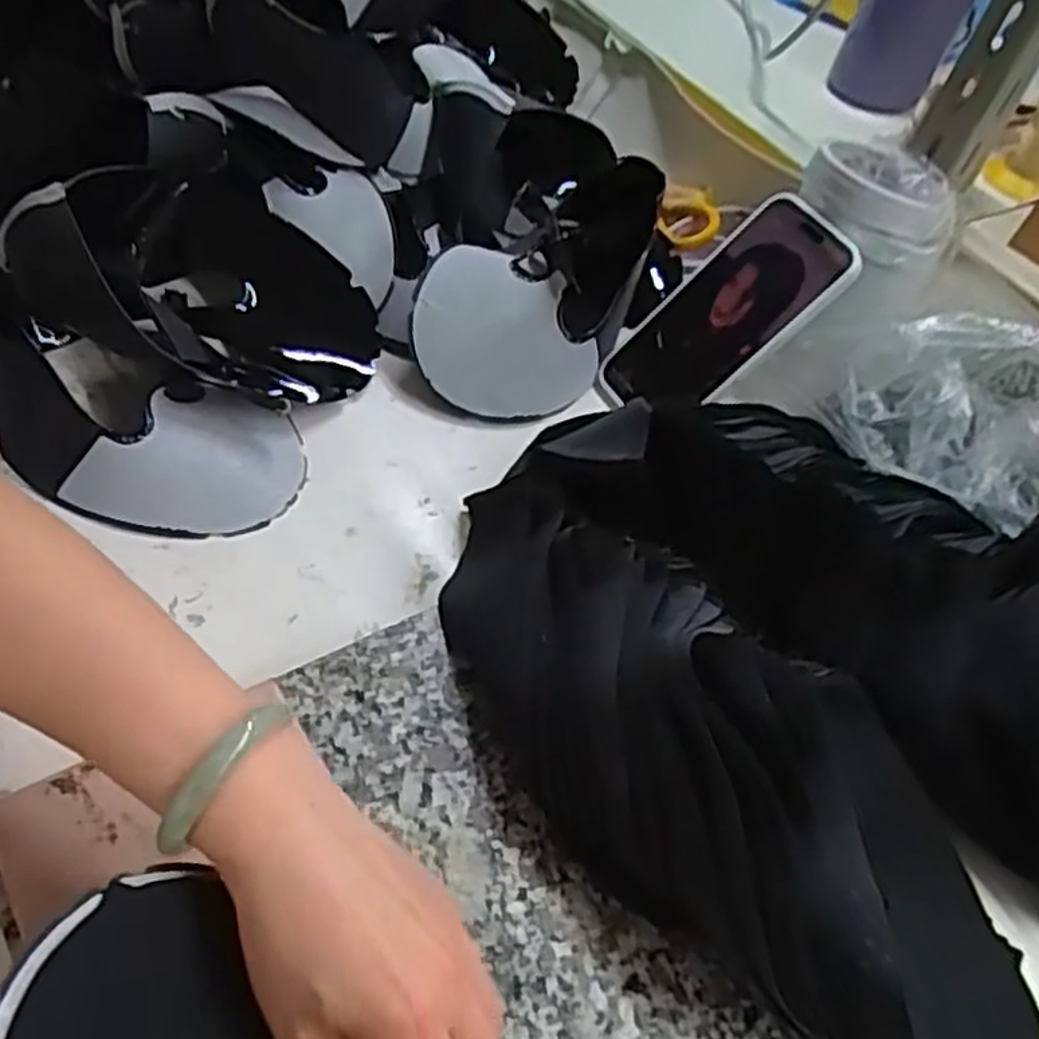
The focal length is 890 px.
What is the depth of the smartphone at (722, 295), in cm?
59.9
